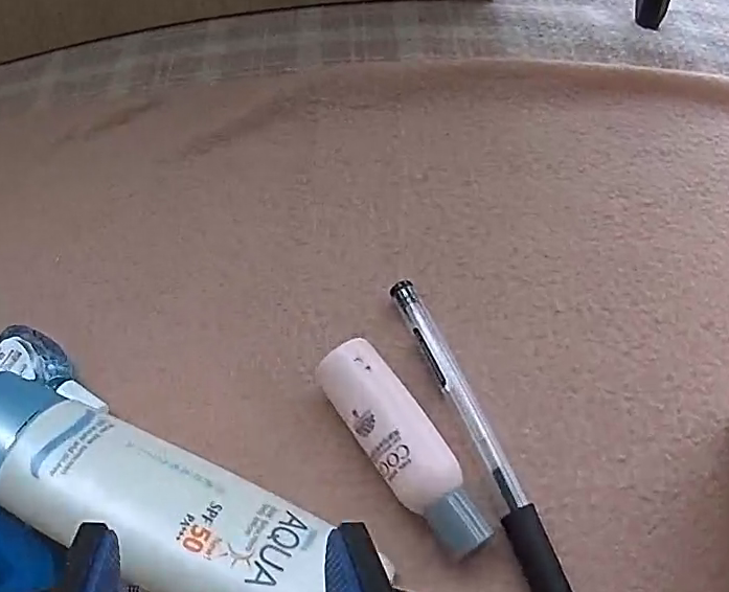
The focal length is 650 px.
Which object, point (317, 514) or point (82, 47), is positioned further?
point (82, 47)

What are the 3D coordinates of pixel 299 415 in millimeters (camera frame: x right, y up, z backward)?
(-21, -38, -204)

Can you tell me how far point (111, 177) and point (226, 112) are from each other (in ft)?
0.192

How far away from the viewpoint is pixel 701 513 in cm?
17.6

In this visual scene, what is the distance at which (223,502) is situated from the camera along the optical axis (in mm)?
167

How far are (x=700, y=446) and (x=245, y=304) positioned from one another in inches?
6.45

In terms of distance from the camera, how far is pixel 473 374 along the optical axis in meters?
0.205

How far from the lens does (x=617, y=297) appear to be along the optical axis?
0.213 m

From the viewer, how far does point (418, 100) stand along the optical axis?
0.263 m

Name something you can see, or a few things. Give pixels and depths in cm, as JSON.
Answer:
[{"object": "pink cloth", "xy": [322, 194], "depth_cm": 24.6}, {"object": "black grip", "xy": [536, 555], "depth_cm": 16.9}, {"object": "white sunscreen tube", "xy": [176, 507], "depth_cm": 16.0}, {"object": "grey cap", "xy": [457, 524], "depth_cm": 17.0}]

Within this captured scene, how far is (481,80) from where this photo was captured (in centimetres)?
26.2

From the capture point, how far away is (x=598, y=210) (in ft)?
0.755

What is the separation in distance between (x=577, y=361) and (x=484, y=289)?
0.040m

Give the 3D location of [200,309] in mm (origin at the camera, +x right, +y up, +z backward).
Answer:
(-59, -4, -227)

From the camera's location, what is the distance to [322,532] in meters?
0.171

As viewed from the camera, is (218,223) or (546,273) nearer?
(546,273)

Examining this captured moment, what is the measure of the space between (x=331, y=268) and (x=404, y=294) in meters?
0.031

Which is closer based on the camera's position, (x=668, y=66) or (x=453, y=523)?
(x=453, y=523)
